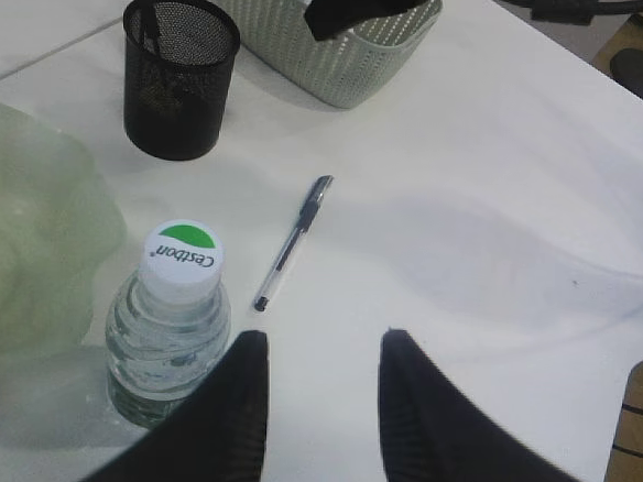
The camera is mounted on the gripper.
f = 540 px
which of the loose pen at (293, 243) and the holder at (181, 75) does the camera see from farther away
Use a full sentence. Comparing the holder at (181, 75) and the loose pen at (293, 243), the more distant object is the loose pen.
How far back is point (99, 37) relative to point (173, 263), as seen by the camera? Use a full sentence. The depth of point (99, 37) exceeds that of point (173, 263) by 295 millimeters.
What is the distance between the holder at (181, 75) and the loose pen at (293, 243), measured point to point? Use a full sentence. Measured in 3D, the distance from the holder at (181, 75) to the loose pen at (293, 243) is 156 millimeters.
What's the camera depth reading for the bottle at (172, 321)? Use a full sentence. The distance between the lens and the bottle at (172, 321) is 228 millimeters.
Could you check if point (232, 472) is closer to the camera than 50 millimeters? Nope.
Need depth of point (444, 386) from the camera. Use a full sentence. From the lens, point (444, 386) is about 93 millimeters away.
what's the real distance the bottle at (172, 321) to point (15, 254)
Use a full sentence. From the bottle at (172, 321) to point (15, 254) it is 204 millimeters.
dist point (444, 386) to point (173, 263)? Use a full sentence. The direct distance between point (444, 386) and point (173, 263) works out to 140 millimeters.
